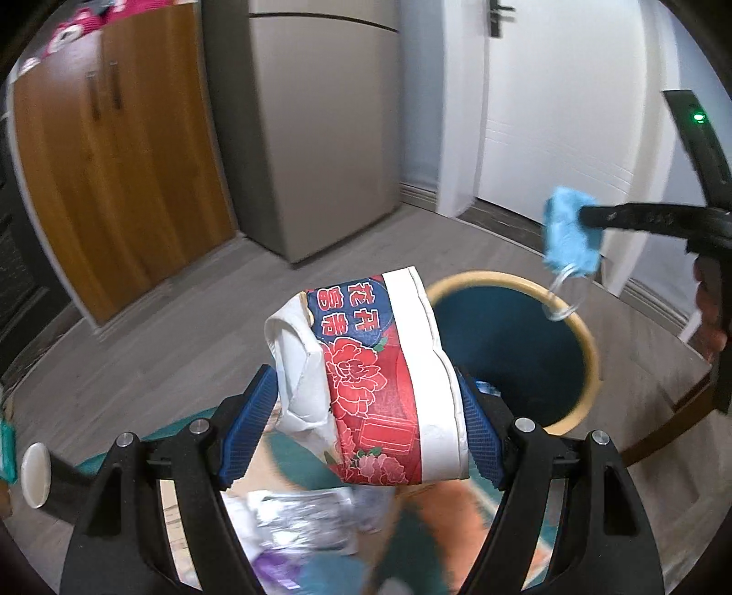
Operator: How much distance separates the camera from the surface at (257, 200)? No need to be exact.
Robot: approx. 0.76 m
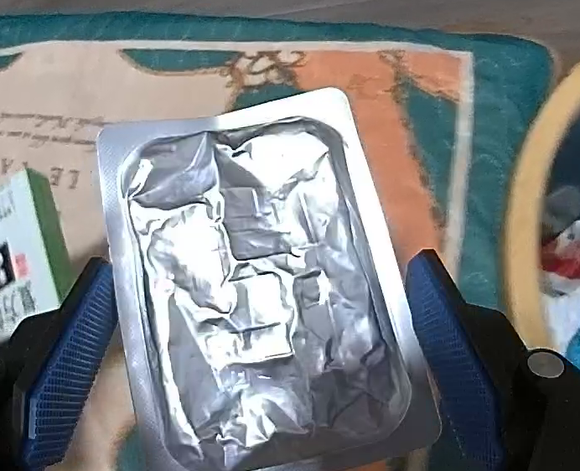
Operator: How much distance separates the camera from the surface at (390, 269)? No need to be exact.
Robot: approx. 0.13 m
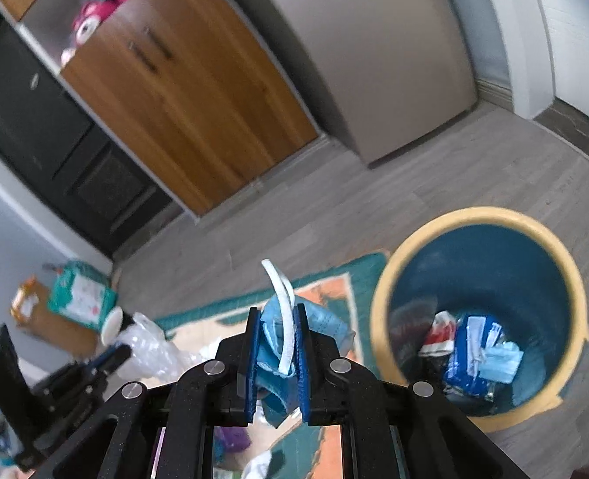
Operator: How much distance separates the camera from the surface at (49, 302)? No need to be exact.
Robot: approx. 0.88 m
